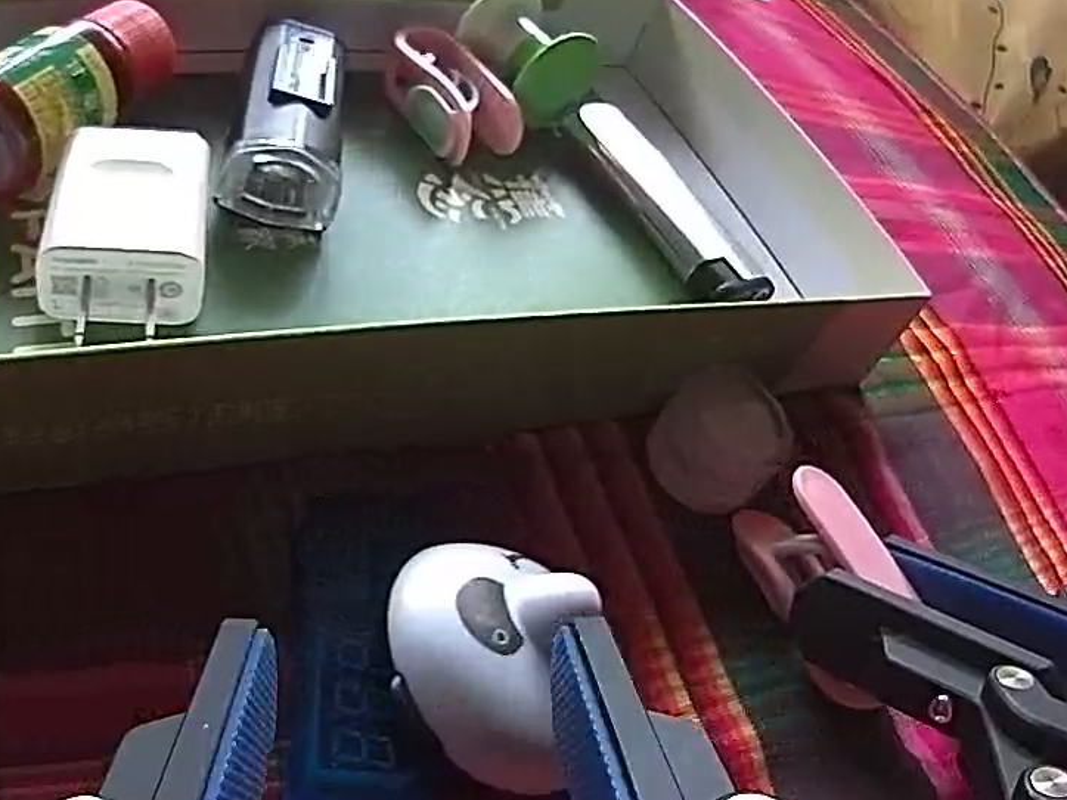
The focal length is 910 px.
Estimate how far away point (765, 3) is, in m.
0.407
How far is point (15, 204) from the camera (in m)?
0.190
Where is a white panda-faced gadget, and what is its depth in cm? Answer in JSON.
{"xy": [484, 663], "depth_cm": 12.4}
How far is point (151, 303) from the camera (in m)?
0.172
